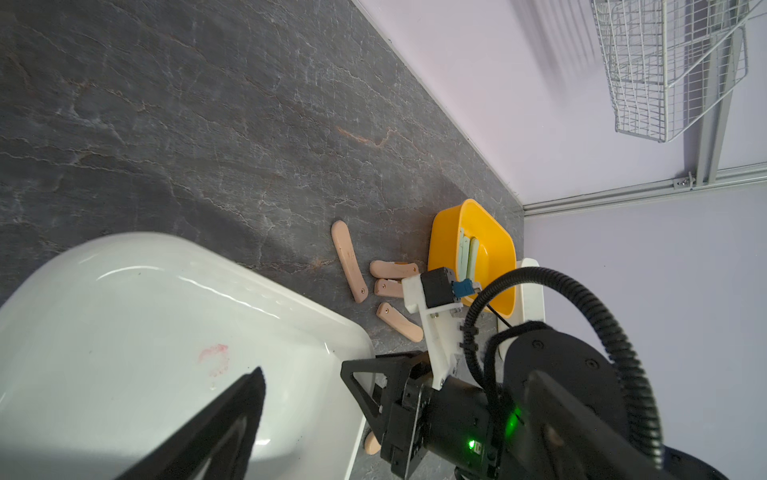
Q: how far ahead of the gripper tips is the long peach knife located at (339, 232) along its axis
Answer in inches. Format: JSON
A: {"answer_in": 9.1}
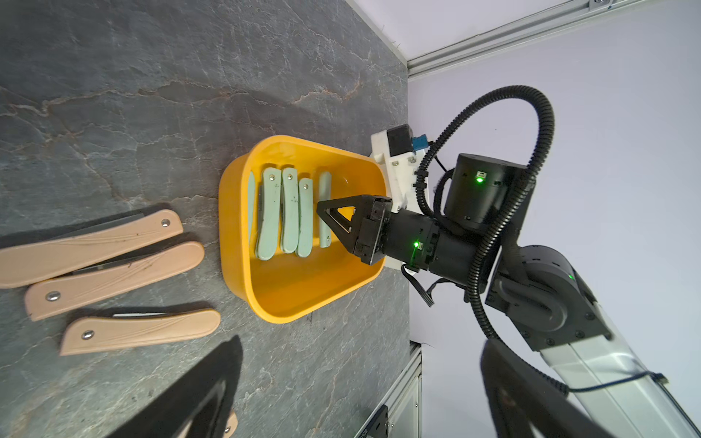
Q: how far ahead of the gripper tips is the yellow box located at (286, 286) along its axis
Answer in inches. Format: JSON
A: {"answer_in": 6.3}
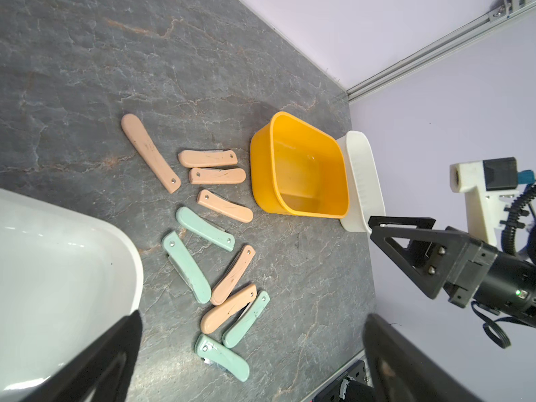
Q: how far ahead of the gripper tips is the yellow box located at (299, 183) along its axis
Answer in inches. Format: JSON
A: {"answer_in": 15.4}
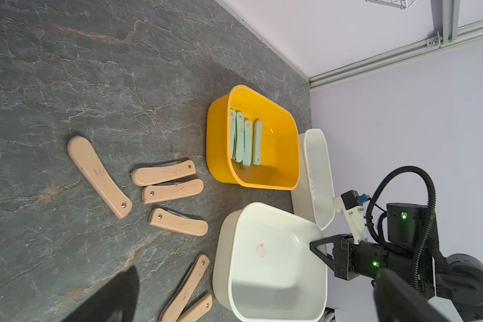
Q: how far ahead of the gripper tips is the shallow white plastic tray located at (268, 276) along its axis
Answer in inches. Format: JSON
A: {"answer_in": 10.0}
